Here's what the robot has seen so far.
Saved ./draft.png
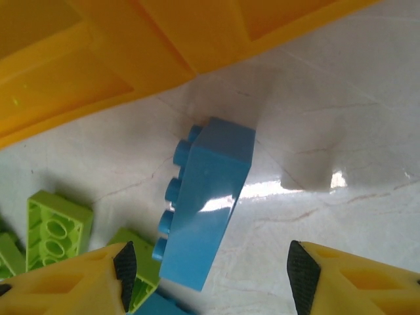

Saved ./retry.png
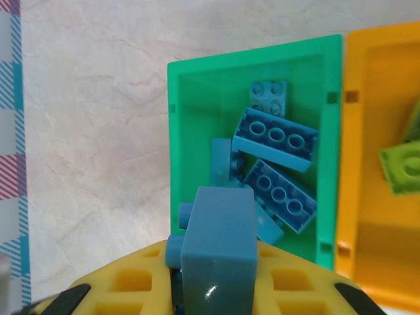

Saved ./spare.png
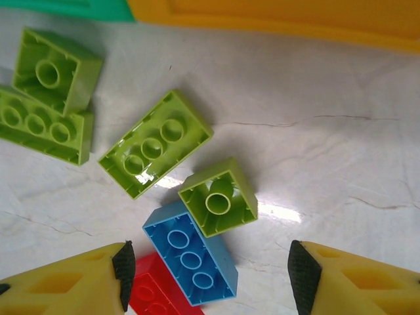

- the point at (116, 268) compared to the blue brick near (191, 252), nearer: The point at (116, 268).
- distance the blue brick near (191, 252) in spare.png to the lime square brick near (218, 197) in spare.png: 1.4 inches.
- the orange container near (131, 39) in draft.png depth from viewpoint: 2.1 inches.
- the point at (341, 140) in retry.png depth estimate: 5.8 inches.
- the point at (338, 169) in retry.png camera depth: 5.8 inches.
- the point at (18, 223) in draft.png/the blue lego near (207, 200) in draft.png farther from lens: The point at (18, 223) in draft.png.
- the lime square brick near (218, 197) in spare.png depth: 5.6 inches.
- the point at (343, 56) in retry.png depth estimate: 5.7 inches.
